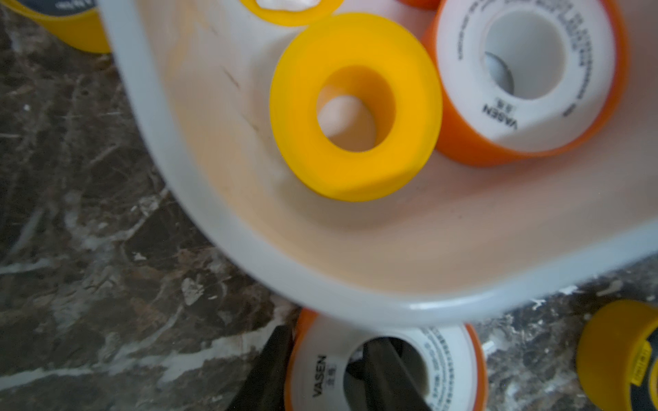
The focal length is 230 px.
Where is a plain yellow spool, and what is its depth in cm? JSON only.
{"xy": [355, 54], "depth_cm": 7.6}
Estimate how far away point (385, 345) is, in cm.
7.9
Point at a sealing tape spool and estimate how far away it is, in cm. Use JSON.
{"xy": [553, 47], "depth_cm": 8.6}
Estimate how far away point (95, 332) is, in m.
0.10
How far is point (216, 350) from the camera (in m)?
0.10
